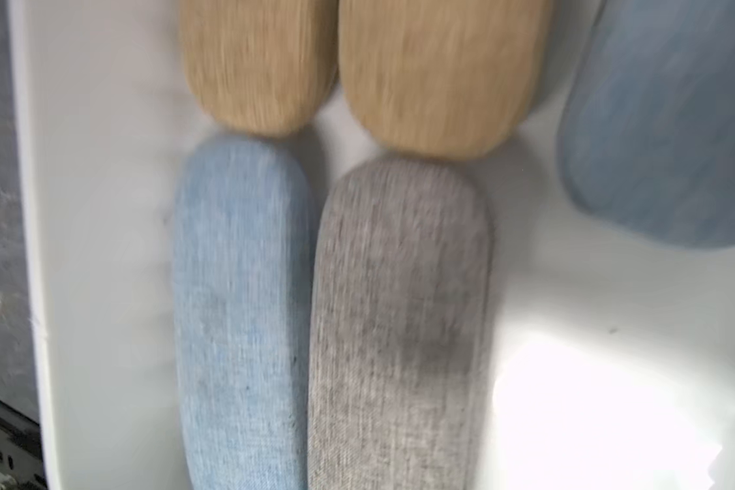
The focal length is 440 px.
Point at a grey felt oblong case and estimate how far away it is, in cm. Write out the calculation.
Position in the image: (396, 359)
Edge pixels: (309, 382), (490, 393)
Size in pixels = √((490 − 309)² + (393 − 382)²) = 181 px
Real size ≈ 6.3 cm
Distance = focal length × real size / size in pixels = 440 × 6.3 / 181 = 15.3 cm
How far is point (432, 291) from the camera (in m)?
0.136
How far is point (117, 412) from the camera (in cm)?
18.5
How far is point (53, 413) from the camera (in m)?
0.166
